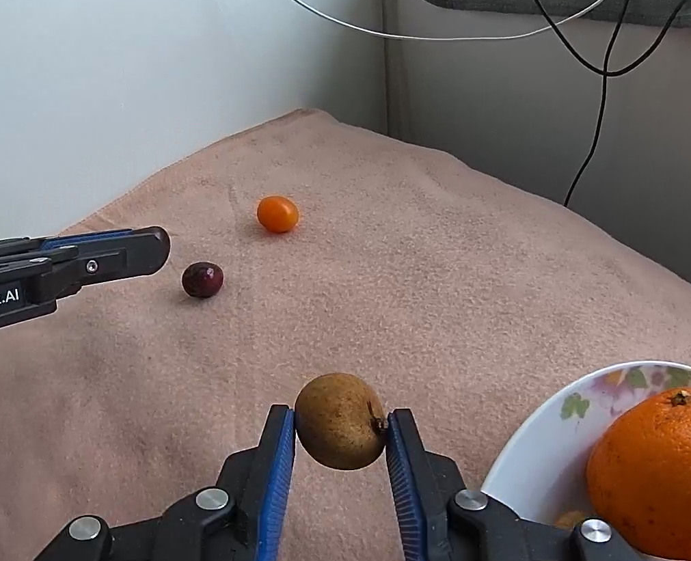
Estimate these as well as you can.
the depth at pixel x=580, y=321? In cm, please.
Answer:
Estimated at 20.7 cm.
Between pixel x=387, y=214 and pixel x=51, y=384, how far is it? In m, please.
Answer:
They're about 0.241 m apart.
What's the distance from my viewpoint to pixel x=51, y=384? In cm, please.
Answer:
19.8 cm from the camera.
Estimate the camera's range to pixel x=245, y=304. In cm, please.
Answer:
Estimated at 23.4 cm.
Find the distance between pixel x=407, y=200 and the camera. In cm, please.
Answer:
Somewhere near 29.2 cm.
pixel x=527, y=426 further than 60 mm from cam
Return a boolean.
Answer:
true
